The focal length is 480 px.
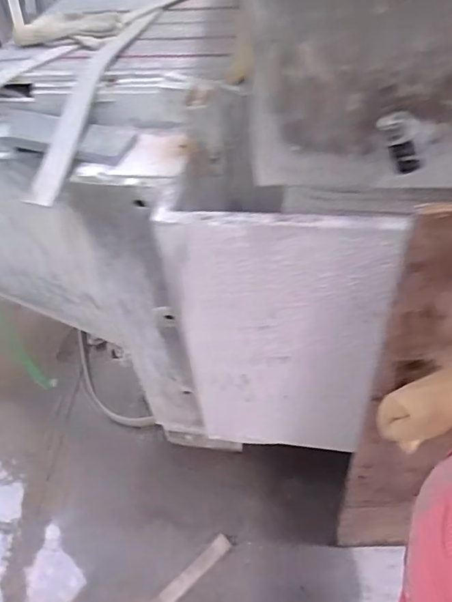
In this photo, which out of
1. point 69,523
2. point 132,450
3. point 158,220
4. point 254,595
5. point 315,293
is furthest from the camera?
point 132,450

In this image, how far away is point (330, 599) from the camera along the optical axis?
1.03 m

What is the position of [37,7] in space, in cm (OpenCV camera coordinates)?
(-87.6, -136.8, 224.9)

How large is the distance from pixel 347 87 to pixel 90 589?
1.11 meters

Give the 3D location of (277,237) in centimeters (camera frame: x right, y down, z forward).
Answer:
(6.8, -8.3, 63.6)

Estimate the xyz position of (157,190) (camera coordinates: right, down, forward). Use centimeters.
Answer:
(-10.0, -16.2, 70.4)

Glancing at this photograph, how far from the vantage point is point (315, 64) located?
46.3 cm

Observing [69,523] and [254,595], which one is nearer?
[254,595]

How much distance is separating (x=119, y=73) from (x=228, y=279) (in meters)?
0.40

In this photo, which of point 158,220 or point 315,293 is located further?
point 315,293

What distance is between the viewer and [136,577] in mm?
1076

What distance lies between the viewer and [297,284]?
700mm

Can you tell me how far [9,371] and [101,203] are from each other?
1.02 m

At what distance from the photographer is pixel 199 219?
25.04 inches

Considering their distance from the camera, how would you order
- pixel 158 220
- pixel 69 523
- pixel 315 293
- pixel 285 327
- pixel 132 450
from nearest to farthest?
pixel 158 220 → pixel 315 293 → pixel 285 327 → pixel 69 523 → pixel 132 450

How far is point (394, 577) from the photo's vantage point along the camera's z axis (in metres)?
1.04

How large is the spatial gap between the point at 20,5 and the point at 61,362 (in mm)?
1680

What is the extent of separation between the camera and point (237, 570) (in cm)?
108.2

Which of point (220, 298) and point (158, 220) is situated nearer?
point (158, 220)

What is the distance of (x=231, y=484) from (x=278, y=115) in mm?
998

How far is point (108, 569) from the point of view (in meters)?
1.10

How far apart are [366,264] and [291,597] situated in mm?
785

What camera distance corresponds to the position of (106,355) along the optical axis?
166.3cm
